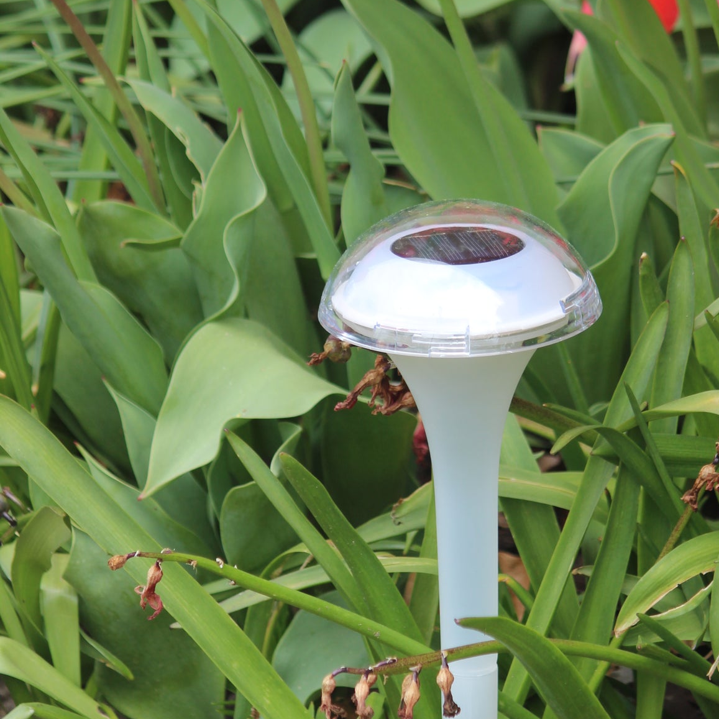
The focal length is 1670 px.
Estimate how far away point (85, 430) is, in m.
0.825
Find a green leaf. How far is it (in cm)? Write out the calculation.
Location: (613, 243)
Edge pixels: (591, 399), (629, 132)
Size in pixels = √((629 - 591)² + (399 - 132)²) = 270 px
True size ≈ 12.2 cm
Distance = focal length × true size / size in pixels = 1670 × 12.2 / 270 = 75.5 cm
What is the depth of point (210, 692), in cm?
68.9
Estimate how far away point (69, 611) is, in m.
0.678
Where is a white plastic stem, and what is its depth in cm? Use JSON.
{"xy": [466, 584], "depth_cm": 55.4}
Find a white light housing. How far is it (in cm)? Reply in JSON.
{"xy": [463, 401], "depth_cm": 53.0}
